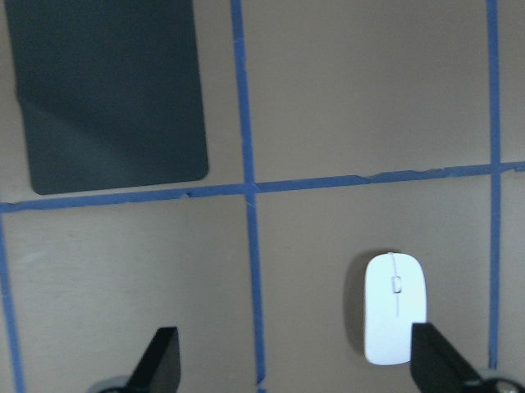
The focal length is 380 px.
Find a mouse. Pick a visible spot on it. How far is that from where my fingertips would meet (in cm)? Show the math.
Where the fingertips would meet: at (292, 333), depth ≈ 16.0 cm
Mouse: at (394, 277), depth ≈ 36.9 cm
Ahead = object depth - fingertip depth = 36.9 - 16.0 = 20.9 cm
Right of the fingertips ≈ 11.5 cm
Down from the fingertips ≈ 2.1 cm
Total distance = sqrt(ahead^2 + right^2 + down^2) = sqrt(20.9^2 + 11.5^2 + 2.1^2) = 23.9 cm
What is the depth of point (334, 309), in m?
0.383
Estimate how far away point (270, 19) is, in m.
0.344
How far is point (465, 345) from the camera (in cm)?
39.5
